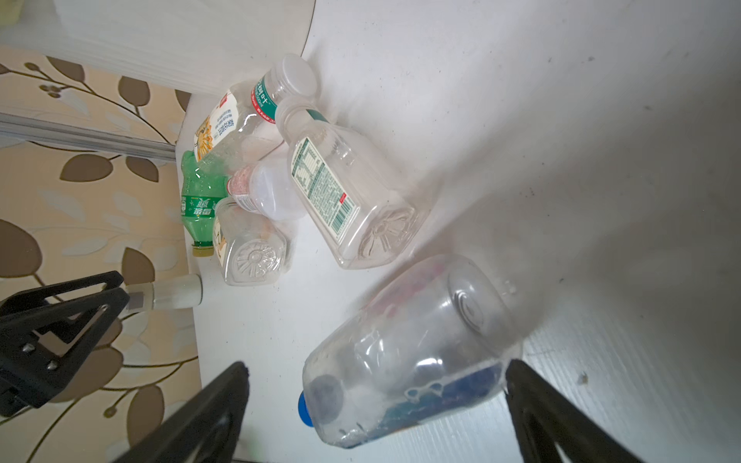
how far do the fingers have to go forward to get to the white cap at (294,74)
In centimetres, please.
21.0

What is the Euclidean distance from the gripper fingertips to the green bottle at (204,188), in centimetres?
43.0

Give me the in-plane correction for aiming the gripper at the white cap at (294,74). In centimetres, please.
left: 7.5, then up: 9.6

